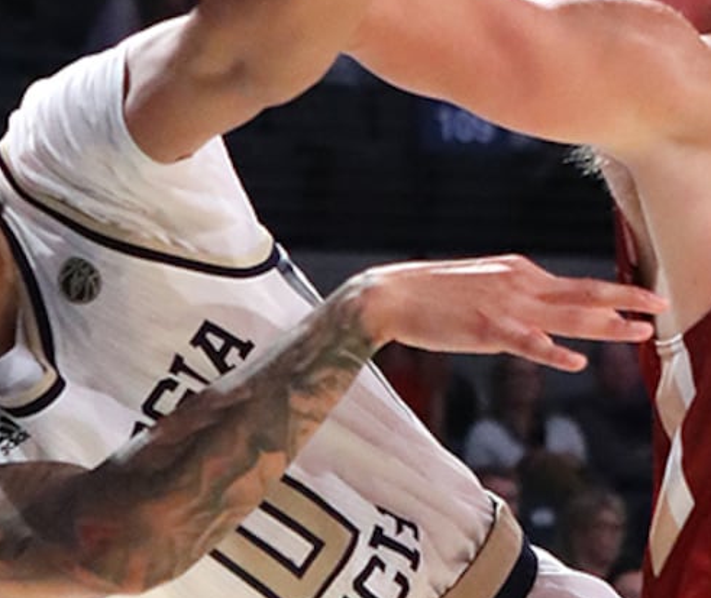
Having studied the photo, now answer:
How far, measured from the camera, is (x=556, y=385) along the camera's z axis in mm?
11358

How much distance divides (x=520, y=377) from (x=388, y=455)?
643 cm

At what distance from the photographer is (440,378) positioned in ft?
33.0

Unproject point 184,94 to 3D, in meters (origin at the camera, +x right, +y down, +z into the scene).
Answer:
(-0.21, -0.25, 3.44)

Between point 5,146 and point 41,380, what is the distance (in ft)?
1.13

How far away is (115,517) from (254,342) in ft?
1.42

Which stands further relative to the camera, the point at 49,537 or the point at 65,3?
the point at 65,3

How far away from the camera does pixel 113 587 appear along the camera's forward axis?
339 cm

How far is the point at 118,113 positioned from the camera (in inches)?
140

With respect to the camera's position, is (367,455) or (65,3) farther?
(65,3)

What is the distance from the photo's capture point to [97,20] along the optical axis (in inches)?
449

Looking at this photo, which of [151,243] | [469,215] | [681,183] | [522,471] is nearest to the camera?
[681,183]

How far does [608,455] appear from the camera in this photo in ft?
34.2

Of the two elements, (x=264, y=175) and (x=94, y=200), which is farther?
(x=264, y=175)

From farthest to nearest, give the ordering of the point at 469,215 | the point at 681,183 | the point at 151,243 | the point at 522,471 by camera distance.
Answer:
the point at 469,215 > the point at 522,471 > the point at 151,243 > the point at 681,183

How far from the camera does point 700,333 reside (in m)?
3.08

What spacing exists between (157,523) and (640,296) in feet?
2.31

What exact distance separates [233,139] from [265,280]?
7.54m

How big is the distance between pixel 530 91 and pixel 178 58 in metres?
0.60

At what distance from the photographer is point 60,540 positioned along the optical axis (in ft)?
11.1

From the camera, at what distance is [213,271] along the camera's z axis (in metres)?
3.70

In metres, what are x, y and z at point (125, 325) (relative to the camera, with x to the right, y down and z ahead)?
(-0.31, 0.03, 3.70)

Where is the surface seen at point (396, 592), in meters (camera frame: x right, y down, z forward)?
(0.05, 0.40, 3.75)
